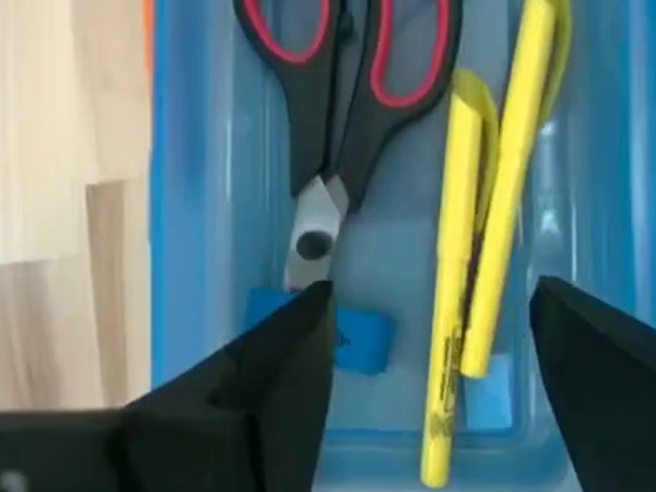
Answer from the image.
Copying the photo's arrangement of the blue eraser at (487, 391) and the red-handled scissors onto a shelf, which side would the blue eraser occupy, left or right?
right
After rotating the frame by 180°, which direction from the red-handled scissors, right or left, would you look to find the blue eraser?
left
